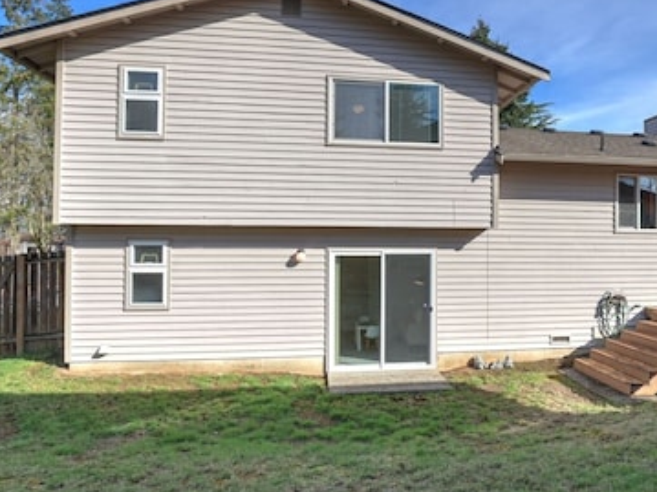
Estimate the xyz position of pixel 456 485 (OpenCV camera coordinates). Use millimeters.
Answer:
(974, 1810, 3887)

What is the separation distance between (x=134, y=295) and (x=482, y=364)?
5.88 m

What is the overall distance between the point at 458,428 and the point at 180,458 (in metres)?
3.04

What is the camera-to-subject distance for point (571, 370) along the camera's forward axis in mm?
8929

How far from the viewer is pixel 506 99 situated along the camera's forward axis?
398 inches

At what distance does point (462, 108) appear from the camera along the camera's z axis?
881 cm

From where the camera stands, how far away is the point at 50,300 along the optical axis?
1059 centimetres

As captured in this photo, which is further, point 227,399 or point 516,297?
point 516,297

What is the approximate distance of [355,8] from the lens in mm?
8756

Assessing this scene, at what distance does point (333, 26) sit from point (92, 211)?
473cm

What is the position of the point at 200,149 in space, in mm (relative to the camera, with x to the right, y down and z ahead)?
(-1918, -1497, 8640)

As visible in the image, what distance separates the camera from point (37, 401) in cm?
751

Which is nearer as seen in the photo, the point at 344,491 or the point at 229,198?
the point at 344,491

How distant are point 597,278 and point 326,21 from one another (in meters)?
6.74

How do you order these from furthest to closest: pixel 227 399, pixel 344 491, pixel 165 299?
1. pixel 165 299
2. pixel 227 399
3. pixel 344 491

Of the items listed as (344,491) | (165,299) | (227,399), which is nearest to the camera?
(344,491)

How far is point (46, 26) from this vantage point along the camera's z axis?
27.8 feet

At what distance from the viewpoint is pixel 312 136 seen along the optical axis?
8713 millimetres

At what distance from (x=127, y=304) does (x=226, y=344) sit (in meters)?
1.64

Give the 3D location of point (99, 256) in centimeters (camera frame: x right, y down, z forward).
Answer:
(-348, 18, 892)

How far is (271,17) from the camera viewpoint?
8843mm

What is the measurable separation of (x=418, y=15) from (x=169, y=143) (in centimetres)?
442
